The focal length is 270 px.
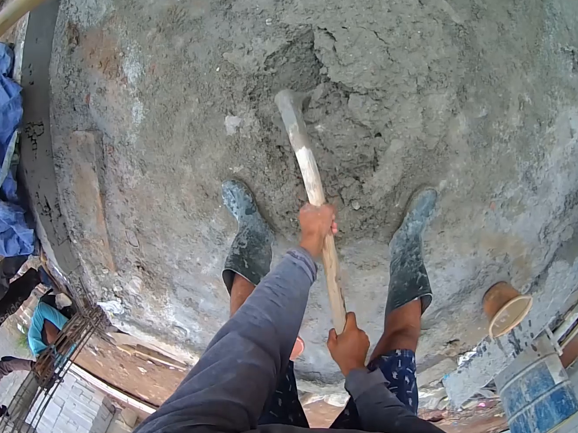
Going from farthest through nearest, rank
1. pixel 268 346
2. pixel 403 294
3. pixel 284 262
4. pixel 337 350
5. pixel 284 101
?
pixel 403 294 → pixel 284 101 → pixel 337 350 → pixel 284 262 → pixel 268 346

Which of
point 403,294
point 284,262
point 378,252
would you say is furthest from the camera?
point 378,252

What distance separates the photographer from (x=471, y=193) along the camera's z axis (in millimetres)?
850

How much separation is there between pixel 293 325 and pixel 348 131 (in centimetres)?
47.8

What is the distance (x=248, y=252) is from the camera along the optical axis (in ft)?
2.642

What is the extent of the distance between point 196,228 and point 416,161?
877 millimetres

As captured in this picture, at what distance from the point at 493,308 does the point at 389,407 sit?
0.806m

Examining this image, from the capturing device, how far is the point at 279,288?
1.390 ft

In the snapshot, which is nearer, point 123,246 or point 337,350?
point 337,350

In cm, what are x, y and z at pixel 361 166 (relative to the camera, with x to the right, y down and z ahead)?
(21.4, -14.7, 76.7)

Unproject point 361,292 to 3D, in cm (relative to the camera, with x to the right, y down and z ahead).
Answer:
(31.7, 33.7, 112.9)

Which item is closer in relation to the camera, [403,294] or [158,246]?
[403,294]

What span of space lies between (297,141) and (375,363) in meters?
0.563

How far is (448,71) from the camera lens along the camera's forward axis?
57.4cm

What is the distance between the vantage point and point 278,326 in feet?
1.251

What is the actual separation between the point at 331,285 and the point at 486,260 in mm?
889

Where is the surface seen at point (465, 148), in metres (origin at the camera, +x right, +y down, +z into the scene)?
(0.607, -0.233, 0.767)

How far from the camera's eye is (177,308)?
139.7cm

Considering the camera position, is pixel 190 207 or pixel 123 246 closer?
pixel 190 207

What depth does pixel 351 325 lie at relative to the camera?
0.552 m

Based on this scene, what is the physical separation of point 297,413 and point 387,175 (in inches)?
27.08

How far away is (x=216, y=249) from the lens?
3.716ft

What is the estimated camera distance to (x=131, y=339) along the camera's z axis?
5.413 feet
